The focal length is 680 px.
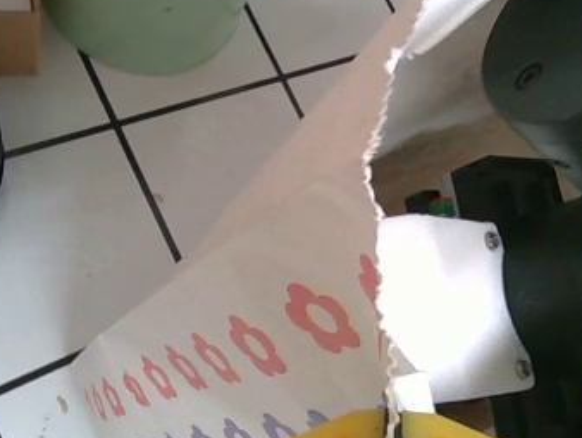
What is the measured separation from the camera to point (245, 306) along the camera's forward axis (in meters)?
0.138

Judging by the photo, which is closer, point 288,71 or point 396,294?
point 396,294

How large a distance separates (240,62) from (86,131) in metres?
0.095

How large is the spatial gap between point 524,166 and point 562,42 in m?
0.116

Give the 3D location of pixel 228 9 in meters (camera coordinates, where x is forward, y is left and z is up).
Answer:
(0.344, 0.031, 0.105)

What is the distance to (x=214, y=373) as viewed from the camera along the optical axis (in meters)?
0.167

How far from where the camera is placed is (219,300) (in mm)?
148

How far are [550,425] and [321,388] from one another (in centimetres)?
11.8

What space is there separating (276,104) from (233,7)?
2.63 inches

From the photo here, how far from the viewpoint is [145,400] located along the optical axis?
22.8cm

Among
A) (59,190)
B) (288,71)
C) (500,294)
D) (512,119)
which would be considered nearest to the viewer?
(512,119)

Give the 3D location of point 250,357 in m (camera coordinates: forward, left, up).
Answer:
(0.146, 0.008, -0.029)

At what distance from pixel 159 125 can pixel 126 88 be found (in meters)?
0.025

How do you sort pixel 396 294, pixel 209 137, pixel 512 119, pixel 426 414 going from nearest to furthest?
pixel 426 414 < pixel 512 119 < pixel 396 294 < pixel 209 137

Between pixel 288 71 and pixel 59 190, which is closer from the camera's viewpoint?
pixel 59 190

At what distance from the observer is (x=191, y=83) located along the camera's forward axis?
0.382 metres

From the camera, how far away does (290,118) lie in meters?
0.397

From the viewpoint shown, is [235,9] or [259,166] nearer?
[235,9]

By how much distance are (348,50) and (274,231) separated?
0.330m

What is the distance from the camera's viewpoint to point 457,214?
0.213 meters

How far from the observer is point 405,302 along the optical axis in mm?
180

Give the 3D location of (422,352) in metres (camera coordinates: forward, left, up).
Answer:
(0.180, -0.035, -0.035)

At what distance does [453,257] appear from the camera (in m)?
0.194
